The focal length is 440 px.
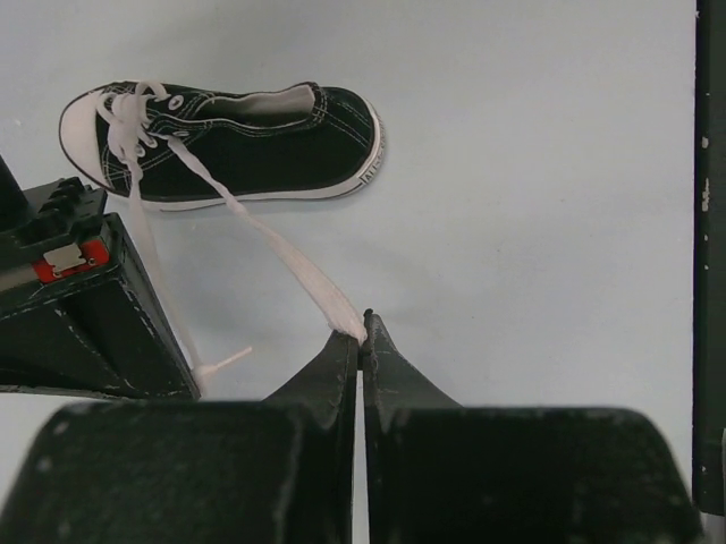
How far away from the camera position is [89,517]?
30 millimetres

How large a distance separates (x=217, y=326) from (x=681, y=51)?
319 millimetres

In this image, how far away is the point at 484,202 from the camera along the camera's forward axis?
0.246 metres

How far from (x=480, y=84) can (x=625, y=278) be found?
0.129 meters

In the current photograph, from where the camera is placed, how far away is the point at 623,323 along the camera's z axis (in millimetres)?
222

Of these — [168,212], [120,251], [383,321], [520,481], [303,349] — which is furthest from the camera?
[168,212]

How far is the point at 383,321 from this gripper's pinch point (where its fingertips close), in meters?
0.125

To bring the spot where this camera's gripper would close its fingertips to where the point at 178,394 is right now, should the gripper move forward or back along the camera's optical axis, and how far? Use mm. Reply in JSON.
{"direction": "forward", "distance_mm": 39}

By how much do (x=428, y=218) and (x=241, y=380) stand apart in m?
0.178

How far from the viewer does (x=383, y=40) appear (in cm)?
26.6

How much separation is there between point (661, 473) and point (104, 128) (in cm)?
35.5

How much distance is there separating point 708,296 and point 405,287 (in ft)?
0.492

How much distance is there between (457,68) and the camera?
0.249 metres

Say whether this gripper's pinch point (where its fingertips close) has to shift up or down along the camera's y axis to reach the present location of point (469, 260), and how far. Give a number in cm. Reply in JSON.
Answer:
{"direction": "up", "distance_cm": 2.6}

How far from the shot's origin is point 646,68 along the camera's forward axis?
0.213 m

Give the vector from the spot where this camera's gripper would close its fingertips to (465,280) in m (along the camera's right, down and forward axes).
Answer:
(0.058, -0.015, 0.103)

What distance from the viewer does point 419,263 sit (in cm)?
26.3

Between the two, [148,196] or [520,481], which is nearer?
[520,481]

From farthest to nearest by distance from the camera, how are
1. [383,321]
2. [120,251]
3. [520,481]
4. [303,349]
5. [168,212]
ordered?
[168,212] → [303,349] → [383,321] → [120,251] → [520,481]

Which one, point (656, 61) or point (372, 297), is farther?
point (372, 297)

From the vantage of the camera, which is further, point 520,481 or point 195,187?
point 195,187

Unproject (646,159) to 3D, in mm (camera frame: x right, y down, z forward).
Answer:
(136, -57, 215)

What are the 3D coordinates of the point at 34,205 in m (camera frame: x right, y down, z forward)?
(-0.111, -0.023, 0.146)

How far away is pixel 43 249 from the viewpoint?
5.16 inches

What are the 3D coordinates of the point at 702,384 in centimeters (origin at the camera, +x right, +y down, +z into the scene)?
(15.9, 5.2, 20.8)

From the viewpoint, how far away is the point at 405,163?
0.264 metres

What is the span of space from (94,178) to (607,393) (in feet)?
1.182
